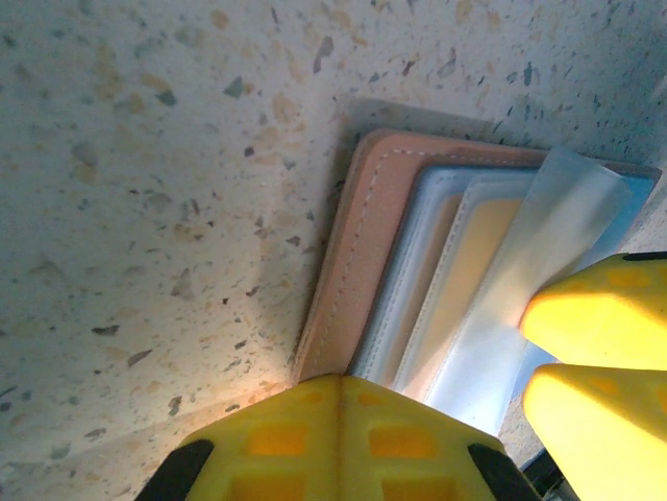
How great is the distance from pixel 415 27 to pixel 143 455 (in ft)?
0.283

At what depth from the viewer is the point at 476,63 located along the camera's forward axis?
7.6 cm

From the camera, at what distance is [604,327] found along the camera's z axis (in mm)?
116

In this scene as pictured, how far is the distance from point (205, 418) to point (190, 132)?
0.054 metres

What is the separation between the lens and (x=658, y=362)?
11.2 centimetres

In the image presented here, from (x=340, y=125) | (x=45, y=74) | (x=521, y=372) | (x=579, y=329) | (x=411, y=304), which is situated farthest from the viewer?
(x=521, y=372)

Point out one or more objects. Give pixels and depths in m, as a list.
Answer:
- yellow-tan card (474, 261): 0.094 m

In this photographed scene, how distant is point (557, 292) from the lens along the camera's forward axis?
12.0 cm

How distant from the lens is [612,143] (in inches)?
5.22

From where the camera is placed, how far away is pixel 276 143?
0.059 metres

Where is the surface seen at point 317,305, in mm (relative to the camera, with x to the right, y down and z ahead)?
(-3, 10, 76)

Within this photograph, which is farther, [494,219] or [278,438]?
[494,219]

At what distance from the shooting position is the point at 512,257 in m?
0.105

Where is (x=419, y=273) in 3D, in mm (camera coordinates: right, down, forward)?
(18, 5, 83)

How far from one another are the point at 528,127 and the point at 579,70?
0.068 feet

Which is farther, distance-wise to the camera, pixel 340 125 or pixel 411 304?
pixel 411 304

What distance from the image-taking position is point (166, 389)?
6.8cm
